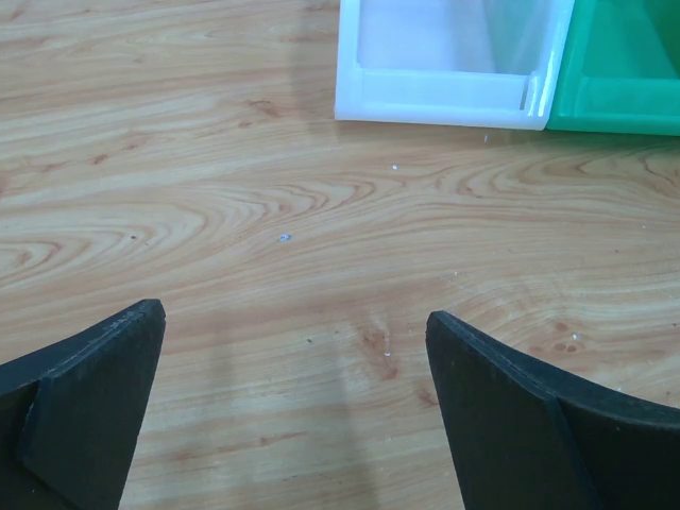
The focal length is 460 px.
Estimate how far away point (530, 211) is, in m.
0.261
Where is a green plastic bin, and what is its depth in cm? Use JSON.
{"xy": [650, 63], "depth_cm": 31.9}
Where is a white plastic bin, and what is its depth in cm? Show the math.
Location: (490, 79)
Edges: (337, 53), (559, 65)
Span in the image = √((559 - 337)² + (65 - 53)²) = 222 px
True span ≈ 12.0 cm
Distance = focal length · true span / span in the image = 460 · 12.0 / 222 = 24.9 cm
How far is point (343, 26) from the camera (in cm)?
25.1
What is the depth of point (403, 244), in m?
0.252
